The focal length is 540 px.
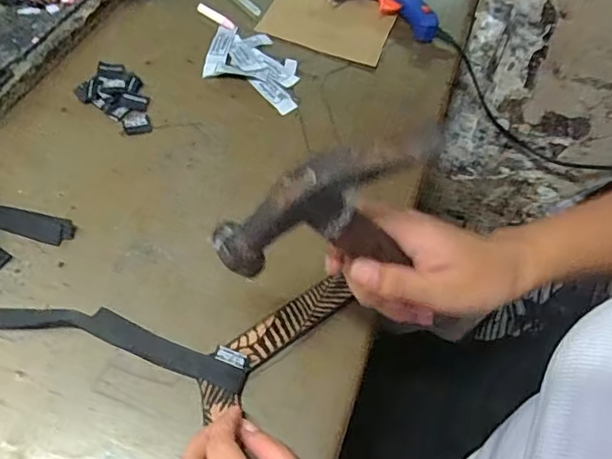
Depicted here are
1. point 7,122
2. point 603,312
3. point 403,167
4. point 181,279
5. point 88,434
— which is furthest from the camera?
point 7,122

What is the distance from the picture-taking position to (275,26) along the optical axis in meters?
0.57

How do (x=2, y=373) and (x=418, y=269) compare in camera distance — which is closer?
(x=418, y=269)

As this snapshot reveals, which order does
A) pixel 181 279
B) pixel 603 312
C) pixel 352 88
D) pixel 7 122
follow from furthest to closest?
pixel 352 88
pixel 7 122
pixel 181 279
pixel 603 312

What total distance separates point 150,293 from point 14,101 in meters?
0.23

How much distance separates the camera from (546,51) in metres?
0.51

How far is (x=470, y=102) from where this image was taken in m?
0.64

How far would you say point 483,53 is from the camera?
0.61 meters

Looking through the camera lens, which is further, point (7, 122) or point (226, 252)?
point (7, 122)

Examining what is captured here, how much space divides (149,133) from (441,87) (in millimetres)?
290

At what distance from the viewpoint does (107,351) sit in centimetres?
37.3

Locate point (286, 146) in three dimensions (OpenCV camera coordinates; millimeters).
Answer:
(-19, -77, 491)

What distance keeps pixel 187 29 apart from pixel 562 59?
37.6cm

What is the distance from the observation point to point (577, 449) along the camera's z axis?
10.04 inches

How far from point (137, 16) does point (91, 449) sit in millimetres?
431

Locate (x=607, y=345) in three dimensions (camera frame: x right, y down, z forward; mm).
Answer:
(147, 56, 274)

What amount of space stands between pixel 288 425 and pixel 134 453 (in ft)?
0.33

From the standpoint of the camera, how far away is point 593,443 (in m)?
0.25

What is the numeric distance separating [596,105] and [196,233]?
40.9 cm

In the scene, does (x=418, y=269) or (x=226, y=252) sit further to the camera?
(x=418, y=269)

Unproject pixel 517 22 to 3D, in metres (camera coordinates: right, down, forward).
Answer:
(0.206, -0.205, 0.532)

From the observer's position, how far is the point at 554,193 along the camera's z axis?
0.66 meters

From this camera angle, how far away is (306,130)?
1.661ft
